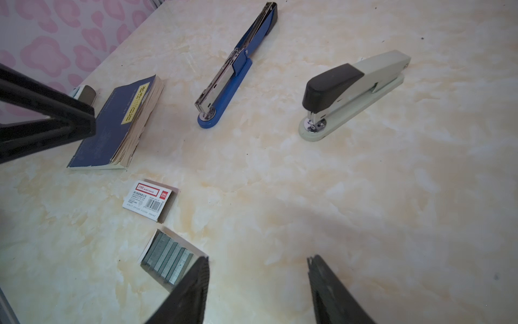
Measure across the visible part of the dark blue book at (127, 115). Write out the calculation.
Real size ≈ 19.1 cm
Edge pixels: (95, 169), (150, 77)
Size in the image = √((150 - 95)² + (169 - 77)²) = 107 px
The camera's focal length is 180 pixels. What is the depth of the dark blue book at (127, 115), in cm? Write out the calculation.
Distance from the camera = focal length · real size / size in the image = 180 · 19.1 / 107 = 32.1 cm
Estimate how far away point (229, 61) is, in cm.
31.4
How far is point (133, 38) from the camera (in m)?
0.53
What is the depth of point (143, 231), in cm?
23.6
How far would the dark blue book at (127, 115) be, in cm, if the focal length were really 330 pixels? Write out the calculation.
Distance from the camera = focal length · real size / size in the image = 330 · 19.1 / 107 = 58.9 cm
